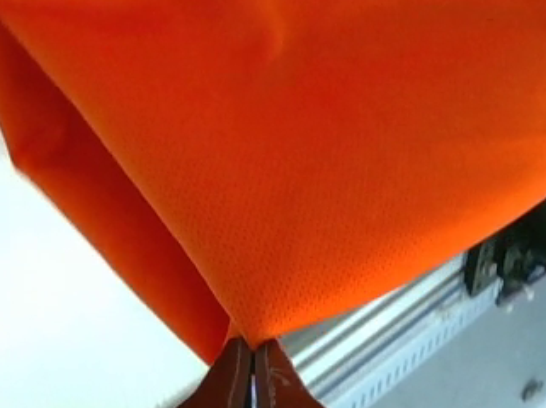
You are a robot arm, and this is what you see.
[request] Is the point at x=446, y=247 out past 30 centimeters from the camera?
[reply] No
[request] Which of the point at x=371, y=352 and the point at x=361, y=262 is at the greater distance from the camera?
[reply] point at x=371, y=352
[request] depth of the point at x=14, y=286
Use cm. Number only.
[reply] 26.3
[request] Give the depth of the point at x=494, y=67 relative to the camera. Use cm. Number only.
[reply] 20.6
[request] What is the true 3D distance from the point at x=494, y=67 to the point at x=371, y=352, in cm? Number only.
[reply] 33.8
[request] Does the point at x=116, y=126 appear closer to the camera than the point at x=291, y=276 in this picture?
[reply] No
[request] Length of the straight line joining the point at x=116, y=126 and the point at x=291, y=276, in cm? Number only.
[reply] 6.1
